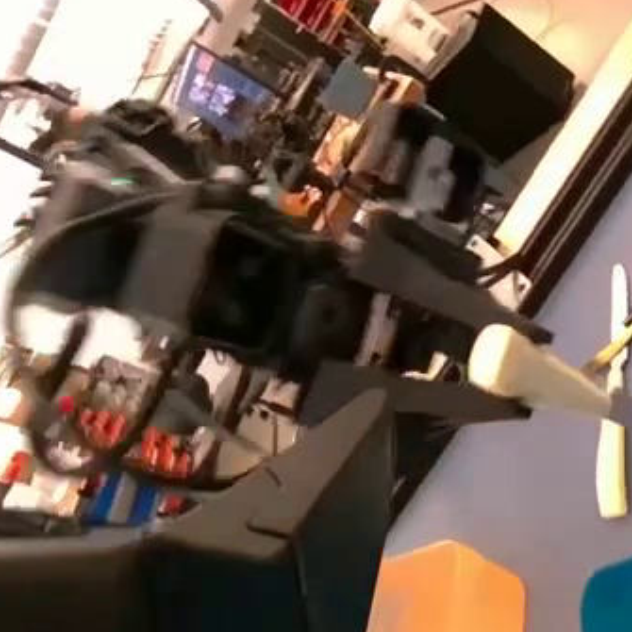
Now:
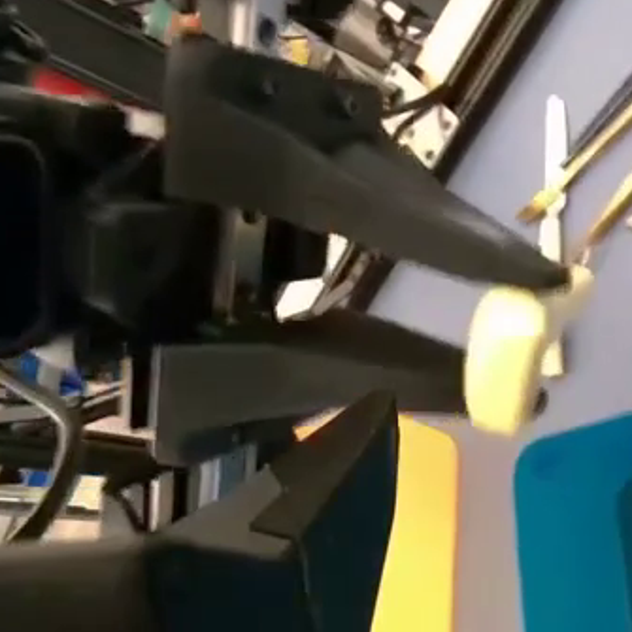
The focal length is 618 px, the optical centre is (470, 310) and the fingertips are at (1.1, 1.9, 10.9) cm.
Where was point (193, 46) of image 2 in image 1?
[379, 215]
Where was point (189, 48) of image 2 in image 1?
[377, 216]
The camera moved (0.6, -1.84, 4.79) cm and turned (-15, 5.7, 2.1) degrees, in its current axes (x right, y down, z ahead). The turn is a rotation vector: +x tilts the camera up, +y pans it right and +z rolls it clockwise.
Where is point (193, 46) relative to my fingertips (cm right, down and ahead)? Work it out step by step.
In image 1: (379, 215)
Lens distortion: small
Without the rotation = (379, 215) rotated by (15, -5.7, -2.1) degrees = (298, 39)
Shift in x = 298 - 193 = 105 px
Pixels from centre = 298 - 470 = -172 px
Depth = (focal length * move right - pixels from centre * move ahead) / shift = (618 * 0.6 - (-172) * 4.79) / 105 = (370.8 - (-823.88)) / 105 = 1194.68 / 105 = 11.4 cm
Right of the camera = (x - centre x) * depth / focal length = (193 - 470) * 11.4 / 618 = -5.1 cm
Down from the camera = (y - centre y) * depth / focal length = (46 - 310) * 11.4 / 618 = -4.9 cm
Offset = (right, down, depth) - fingertips = (-5.1, -4.9, 11.4) - (1.1, 1.9, 10.9) = (-6.2, -6.8, 0.5) cm
Would closing now pinch that exact spot? no
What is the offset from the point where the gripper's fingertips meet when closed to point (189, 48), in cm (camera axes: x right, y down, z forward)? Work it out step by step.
In image 1: (377, 216)
Lens distortion: small
Without the rotation = (377, 216) rotated by (15, -5.7, -2.1) degrees = (296, 40)
Shift in x = 296 - 189 = 107 px
Pixels from centre = 296 - 470 = -174 px
Depth = (focal length * move right - pixels from centre * move ahead) / shift = (618 * 0.6 - (-174) * 4.79) / 107 = (370.8 - (-833.46)) / 107 = 1204.26 / 107 = 11.3 cm
Right of the camera = (x - centre x) * depth / focal length = (189 - 470) * 11.3 / 618 = -5.1 cm
Down from the camera = (y - centre y) * depth / focal length = (48 - 310) * 11.3 / 618 = -4.8 cm
Offset = (right, down, depth) - fingertips = (-5.1, -4.8, 11.3) - (1.1, 1.9, 10.9) = (-6.2, -6.7, 0.4) cm
Would closing now pinch that exact spot? no
